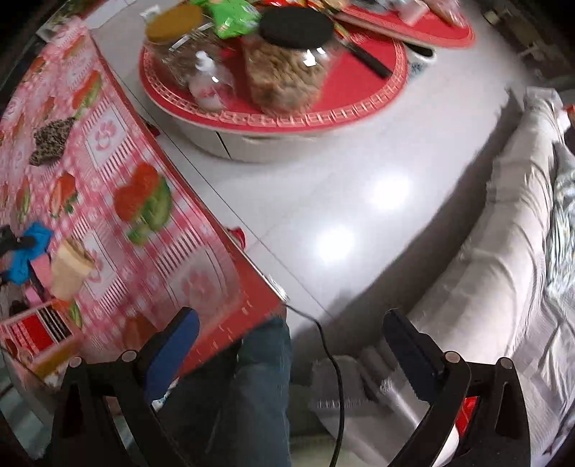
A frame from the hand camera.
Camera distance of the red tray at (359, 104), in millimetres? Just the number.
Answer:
411
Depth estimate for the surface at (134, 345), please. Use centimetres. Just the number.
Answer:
22
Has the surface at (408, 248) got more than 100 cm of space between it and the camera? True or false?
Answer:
false
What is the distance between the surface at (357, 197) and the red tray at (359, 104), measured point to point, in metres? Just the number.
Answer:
0.42
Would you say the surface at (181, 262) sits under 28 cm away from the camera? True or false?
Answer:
true
